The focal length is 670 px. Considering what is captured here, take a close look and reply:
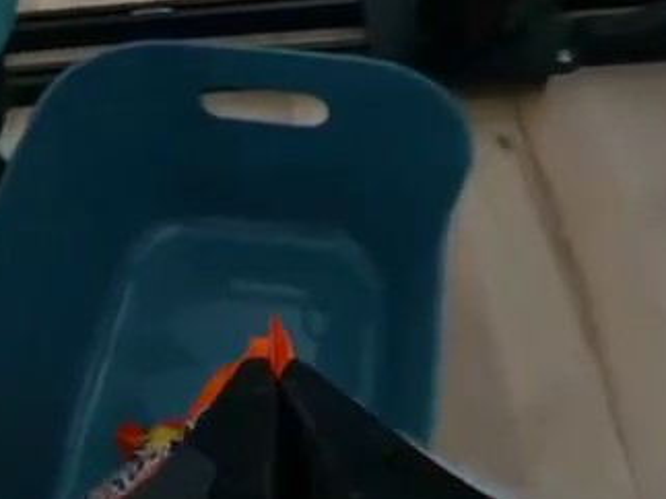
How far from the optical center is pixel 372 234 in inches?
13.88

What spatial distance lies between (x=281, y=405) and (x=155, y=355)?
257mm

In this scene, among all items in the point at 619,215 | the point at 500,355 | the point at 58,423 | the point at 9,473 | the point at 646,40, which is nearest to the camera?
the point at 9,473

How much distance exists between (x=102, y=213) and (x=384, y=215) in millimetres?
138

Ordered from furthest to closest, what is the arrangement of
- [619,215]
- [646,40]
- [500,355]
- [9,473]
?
[646,40] > [619,215] > [500,355] > [9,473]

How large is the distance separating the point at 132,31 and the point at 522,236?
28.1cm

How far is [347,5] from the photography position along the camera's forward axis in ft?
1.502

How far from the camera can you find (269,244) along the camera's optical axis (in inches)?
14.44

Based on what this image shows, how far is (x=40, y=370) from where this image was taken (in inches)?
10.61

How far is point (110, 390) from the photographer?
0.316 m

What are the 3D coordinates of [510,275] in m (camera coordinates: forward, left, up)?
(0.375, -0.092, -0.014)

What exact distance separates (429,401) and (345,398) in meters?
0.176

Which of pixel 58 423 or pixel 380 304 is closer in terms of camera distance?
pixel 58 423

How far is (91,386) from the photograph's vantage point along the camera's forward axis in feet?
1.021

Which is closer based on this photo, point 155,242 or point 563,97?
point 155,242

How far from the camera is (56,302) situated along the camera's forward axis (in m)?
0.276

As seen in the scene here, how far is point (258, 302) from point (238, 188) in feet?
0.200

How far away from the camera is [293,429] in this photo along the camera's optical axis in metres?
0.083

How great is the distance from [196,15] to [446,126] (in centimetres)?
23.4

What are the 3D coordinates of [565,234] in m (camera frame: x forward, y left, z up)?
(0.392, -0.125, 0.008)

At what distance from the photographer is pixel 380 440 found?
7.6cm

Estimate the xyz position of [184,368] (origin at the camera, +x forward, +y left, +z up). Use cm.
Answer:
(32.6, 7.5, -5.9)

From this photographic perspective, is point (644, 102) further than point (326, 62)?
Yes
